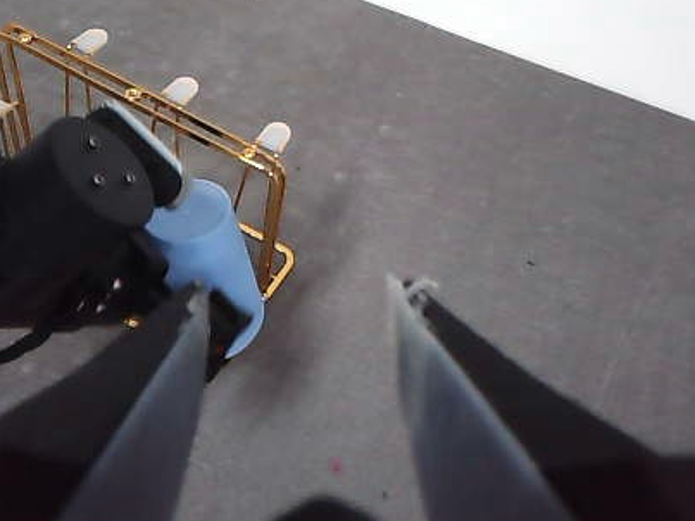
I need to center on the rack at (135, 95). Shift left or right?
left
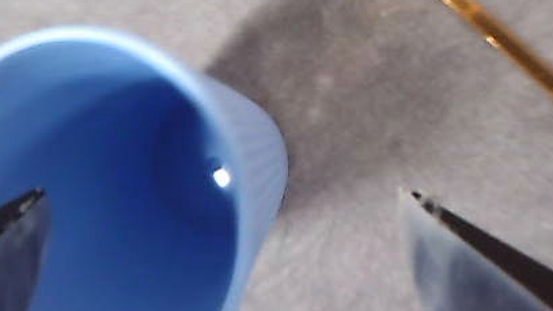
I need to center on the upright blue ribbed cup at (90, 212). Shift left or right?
left
